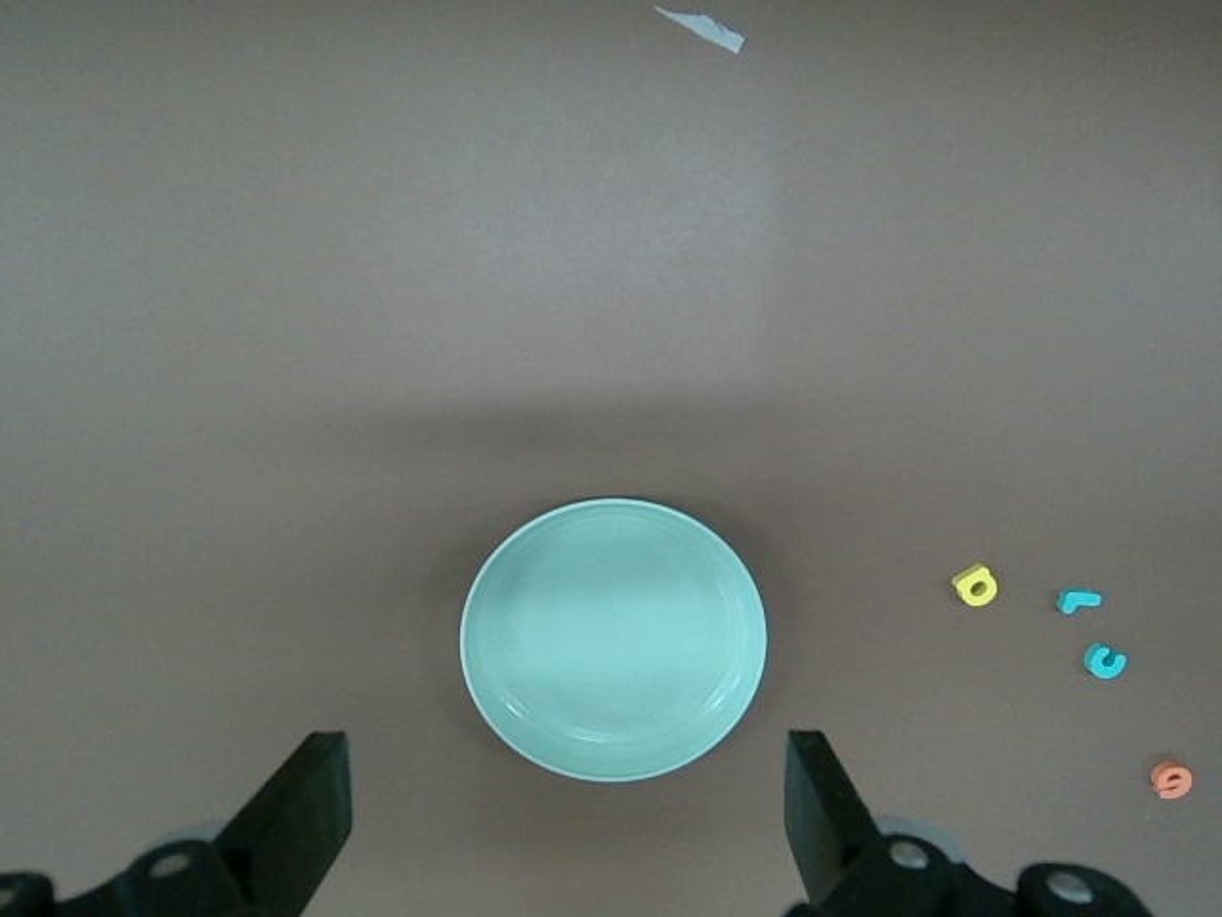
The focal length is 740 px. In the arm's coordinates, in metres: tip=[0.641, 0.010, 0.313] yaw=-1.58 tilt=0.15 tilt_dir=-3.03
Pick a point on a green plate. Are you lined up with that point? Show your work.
Green plate: pixel (611, 639)
Going straight down, the gripper lands at: (591, 445)
Gap right in the image ≈ 0.011 m
Gap up in the image ≈ -0.132 m
Image right, in the arm's axes = (cos(yaw), sin(yaw)) = (cos(-1.58), sin(-1.58)) = (-0.009, -1.000)
Image up, in the arm's axes = (-sin(yaw), cos(yaw)) = (1.000, -0.009)
Move = gap right × image right + gap up × image up = 0.011 × (-0.009, -1.000) + (-0.132) × (1.000, -0.009) = (-0.132, -0.010) m
Target = tip + move = (0.641, 0.010) + (-0.132, -0.010) = (0.509, 0.000) m
Distance to move = √((-0.132)² + (-0.010)²) = 0.132 m
Lined up (within 0.02 m)? 0.132 ≥ 0.02, so no
